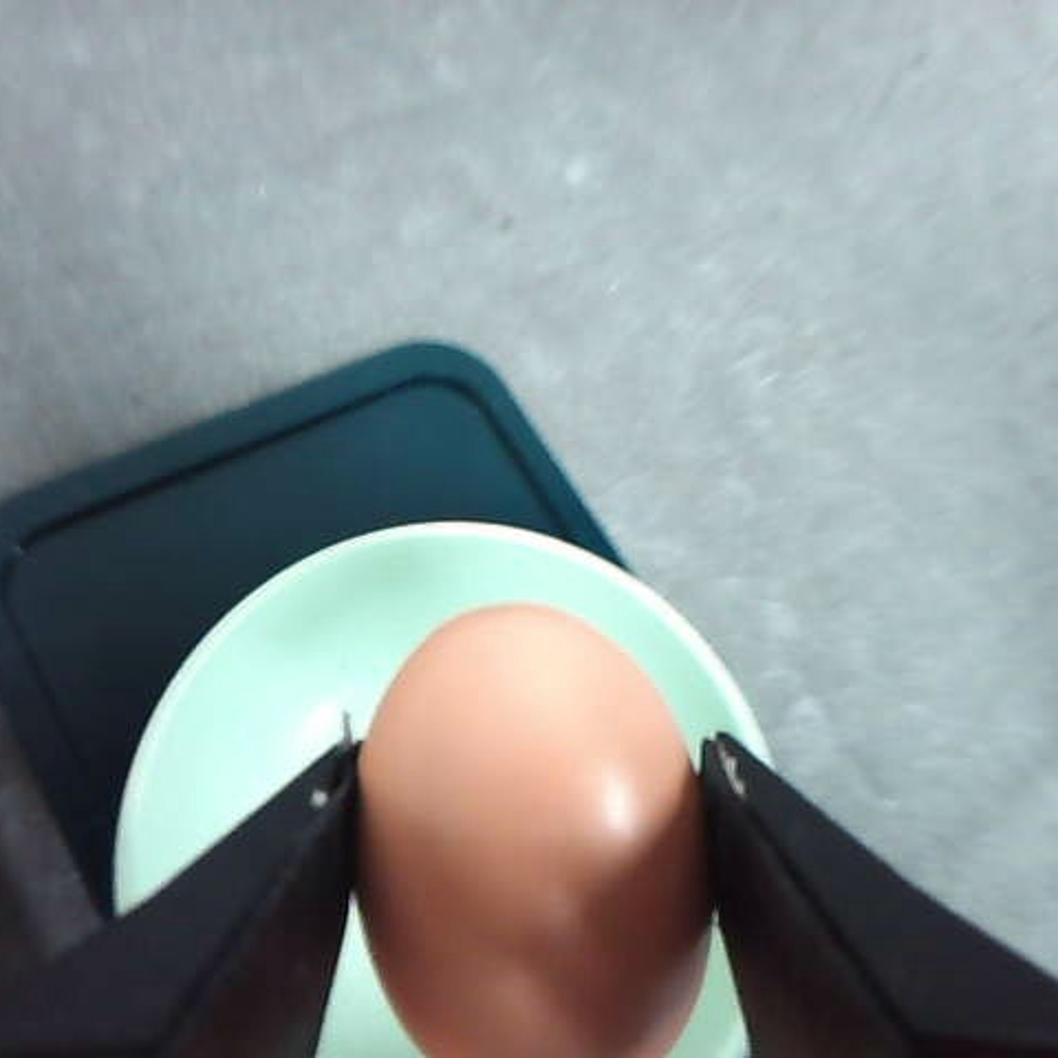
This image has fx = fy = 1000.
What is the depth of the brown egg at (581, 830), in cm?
11.4
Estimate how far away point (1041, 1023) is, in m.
0.071
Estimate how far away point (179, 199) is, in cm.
33.2
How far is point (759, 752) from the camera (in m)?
0.235
